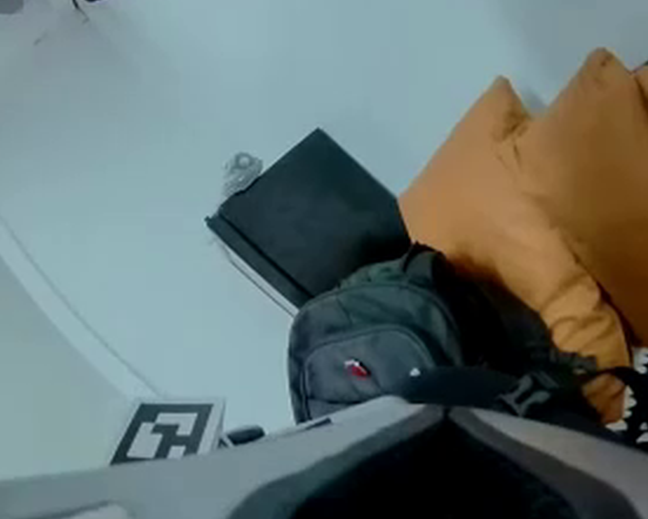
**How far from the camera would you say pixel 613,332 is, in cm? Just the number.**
34.5

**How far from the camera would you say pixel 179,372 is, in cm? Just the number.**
146.2

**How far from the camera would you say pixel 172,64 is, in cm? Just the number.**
147.1

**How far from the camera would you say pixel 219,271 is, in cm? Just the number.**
153.5

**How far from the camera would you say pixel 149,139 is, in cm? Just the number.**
159.7

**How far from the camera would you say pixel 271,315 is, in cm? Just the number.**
152.5

